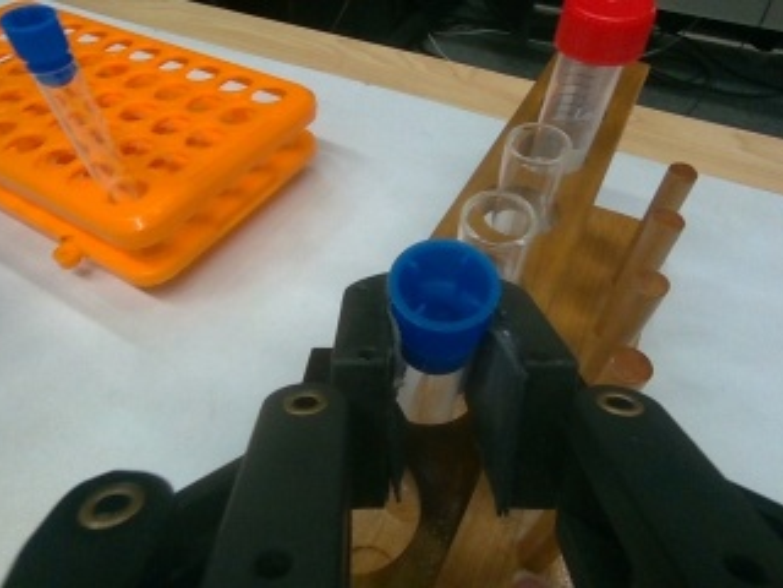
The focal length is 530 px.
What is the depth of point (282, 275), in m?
0.247
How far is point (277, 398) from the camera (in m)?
0.072
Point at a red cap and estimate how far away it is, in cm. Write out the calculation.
Location: (605, 28)
Edges: (556, 33), (649, 33)
Size in pixels = 649 - 556 = 93 px
Real size ≈ 2.1 cm
Distance from the camera = focal length * real size / size in pixels = 530 * 2.1 / 93 = 12.0 cm
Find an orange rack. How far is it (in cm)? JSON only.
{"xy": [209, 121], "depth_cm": 24.6}
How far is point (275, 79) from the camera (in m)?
0.271
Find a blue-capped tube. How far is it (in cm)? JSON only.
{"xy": [30, 25], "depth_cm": 15.5}
